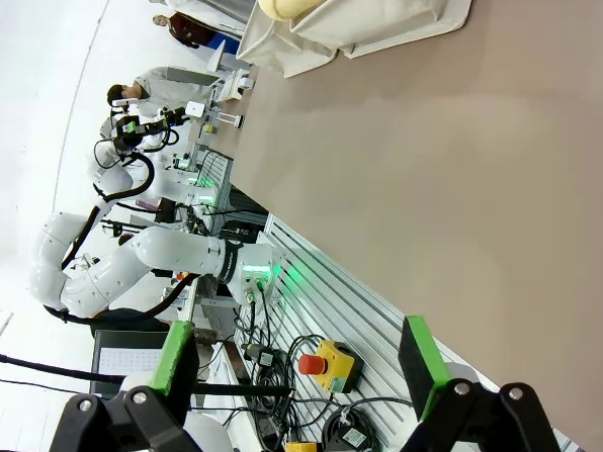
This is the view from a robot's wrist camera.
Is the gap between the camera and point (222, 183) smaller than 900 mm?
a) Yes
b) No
b
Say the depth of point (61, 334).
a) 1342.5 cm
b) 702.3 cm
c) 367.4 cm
c
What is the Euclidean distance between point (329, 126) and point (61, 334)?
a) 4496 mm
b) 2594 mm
a
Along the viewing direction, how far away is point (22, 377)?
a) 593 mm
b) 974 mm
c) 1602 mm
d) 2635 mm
d
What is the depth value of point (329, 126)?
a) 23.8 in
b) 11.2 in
a
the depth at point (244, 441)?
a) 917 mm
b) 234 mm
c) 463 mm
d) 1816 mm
a
